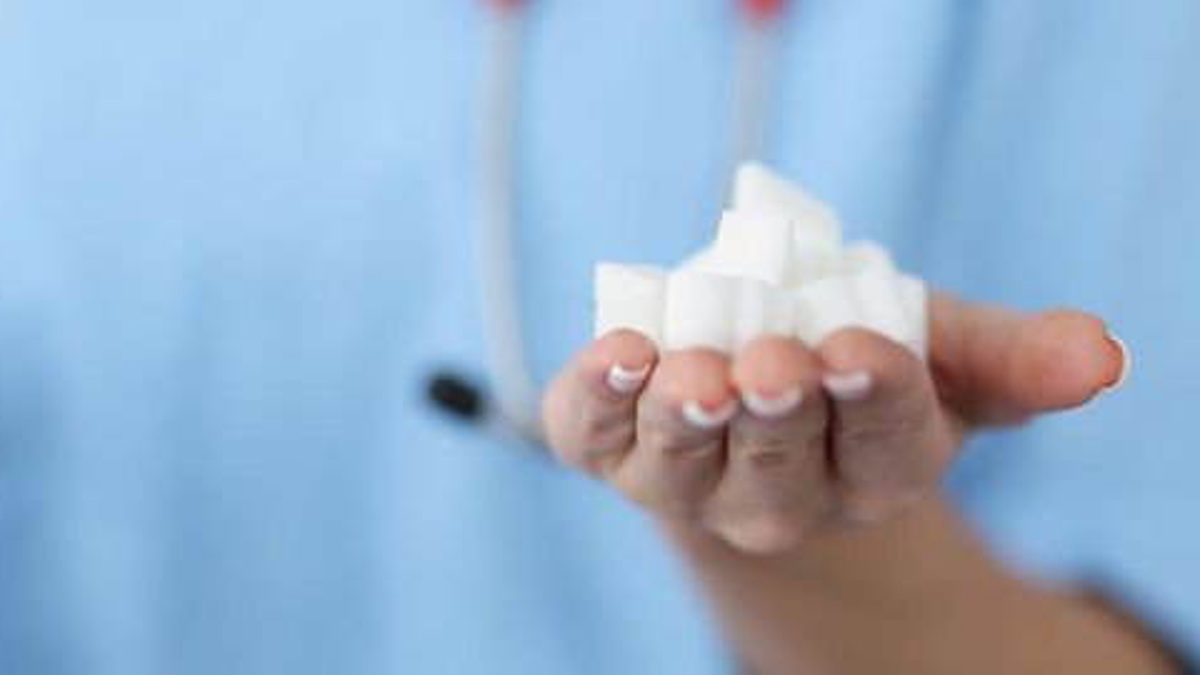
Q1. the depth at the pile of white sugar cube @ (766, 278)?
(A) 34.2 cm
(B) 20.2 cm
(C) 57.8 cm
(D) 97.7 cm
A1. (C) 57.8 cm

